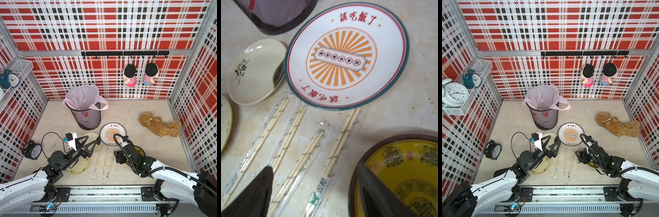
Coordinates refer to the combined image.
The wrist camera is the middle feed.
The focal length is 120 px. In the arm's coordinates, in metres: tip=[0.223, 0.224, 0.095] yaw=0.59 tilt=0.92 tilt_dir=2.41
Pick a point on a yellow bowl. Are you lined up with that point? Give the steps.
Yellow bowl: at (421, 169)
Where the gripper would land if lowered vertically: (334, 171)
Offset right in the image ≈ 0.103 m
Offset up in the image ≈ 0.005 m
Image right, in the arm's axes = (cos(yaw), sin(yaw)) = (cos(0.59), sin(0.59)) = (0.831, 0.556)
Image up, in the arm's axes = (-sin(yaw), cos(yaw)) = (-0.556, 0.831)
Move = offset right × image right + offset up × image up = 0.103 × (0.831, 0.556) + 0.005 × (-0.556, 0.831) = (0.083, 0.061) m
New position = tip + move = (0.223, 0.224) + (0.083, 0.061) = (0.306, 0.285) m
Length of the move = √(0.083² + 0.061²) = 0.103 m
Lined up (within 0.02 m)? 0.103 ≥ 0.02, so no
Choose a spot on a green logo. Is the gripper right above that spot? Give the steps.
Green logo: at (315, 199)
Where the gripper would land if lowered vertically: (334, 171)
Offset right in the image ≈ -0.027 m
Offset up in the image ≈ -0.034 m
Image right, in the arm's axes = (cos(yaw), sin(yaw)) = (cos(0.59), sin(0.59)) = (0.831, 0.556)
Image up, in the arm's axes = (-sin(yaw), cos(yaw)) = (-0.556, 0.831)
Move = offset right × image right + offset up × image up = -0.027 × (0.831, 0.556) + (-0.034) × (-0.556, 0.831) = (-0.004, -0.043) m
New position = tip + move = (0.223, 0.224) + (-0.004, -0.043) = (0.219, 0.181) m
Length of the move = √((-0.004)² + (-0.043)²) = 0.043 m
Lined up (within 0.02 m)? 0.043 ≥ 0.02, so no
